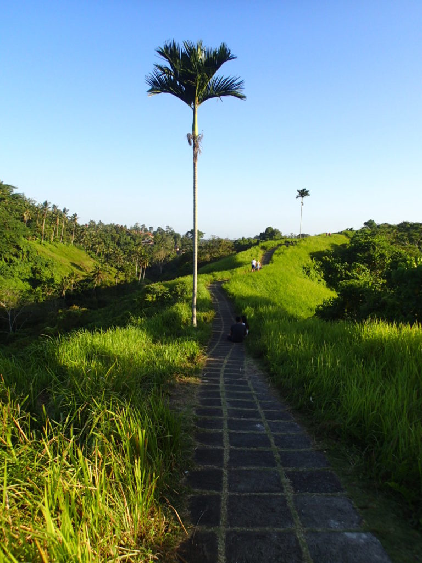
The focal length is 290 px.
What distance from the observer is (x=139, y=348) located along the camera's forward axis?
5.31 meters

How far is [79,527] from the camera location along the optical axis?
1416 millimetres

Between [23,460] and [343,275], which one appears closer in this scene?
[23,460]

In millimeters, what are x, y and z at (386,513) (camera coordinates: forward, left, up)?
(1917, -1140, -1512)

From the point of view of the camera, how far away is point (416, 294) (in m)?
6.43

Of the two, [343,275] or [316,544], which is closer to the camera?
[316,544]

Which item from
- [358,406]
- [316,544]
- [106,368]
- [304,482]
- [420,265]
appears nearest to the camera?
[316,544]

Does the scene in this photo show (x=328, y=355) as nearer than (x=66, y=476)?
No

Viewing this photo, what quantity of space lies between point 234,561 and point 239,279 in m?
16.8

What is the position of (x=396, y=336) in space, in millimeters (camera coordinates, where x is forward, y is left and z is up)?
(4430, -2791, -823)

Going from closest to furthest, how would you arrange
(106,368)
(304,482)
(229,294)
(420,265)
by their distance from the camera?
(304,482) < (106,368) < (420,265) < (229,294)

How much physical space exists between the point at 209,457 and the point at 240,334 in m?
6.09

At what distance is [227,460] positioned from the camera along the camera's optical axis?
2.51 meters

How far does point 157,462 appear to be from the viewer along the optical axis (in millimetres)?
2135

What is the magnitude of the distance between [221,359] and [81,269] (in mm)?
74248

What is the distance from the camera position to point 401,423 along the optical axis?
93.9 inches

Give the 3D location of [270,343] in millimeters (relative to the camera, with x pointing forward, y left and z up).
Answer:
(6121, -1240, -1286)

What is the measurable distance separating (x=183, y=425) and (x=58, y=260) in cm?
7332

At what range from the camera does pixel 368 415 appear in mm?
2682

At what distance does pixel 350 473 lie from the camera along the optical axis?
234cm

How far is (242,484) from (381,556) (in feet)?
2.99

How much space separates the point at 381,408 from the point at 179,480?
1.89m

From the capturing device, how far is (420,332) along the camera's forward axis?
14.8 ft
